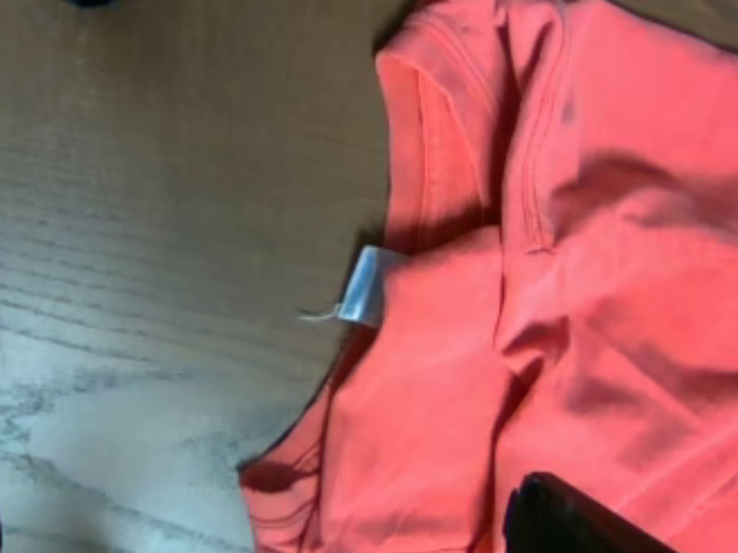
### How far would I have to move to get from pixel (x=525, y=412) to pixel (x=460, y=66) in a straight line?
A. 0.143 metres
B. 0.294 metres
A. 0.143 metres

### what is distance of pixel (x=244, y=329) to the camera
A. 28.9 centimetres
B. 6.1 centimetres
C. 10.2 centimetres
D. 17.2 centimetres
A. 28.9 centimetres

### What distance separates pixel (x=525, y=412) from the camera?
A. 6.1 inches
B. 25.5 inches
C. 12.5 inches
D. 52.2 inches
C. 12.5 inches

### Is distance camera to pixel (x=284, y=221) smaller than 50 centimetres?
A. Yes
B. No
A. Yes

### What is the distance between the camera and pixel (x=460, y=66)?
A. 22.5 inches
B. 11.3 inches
B. 11.3 inches

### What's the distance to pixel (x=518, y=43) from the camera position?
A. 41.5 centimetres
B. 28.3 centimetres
B. 28.3 centimetres

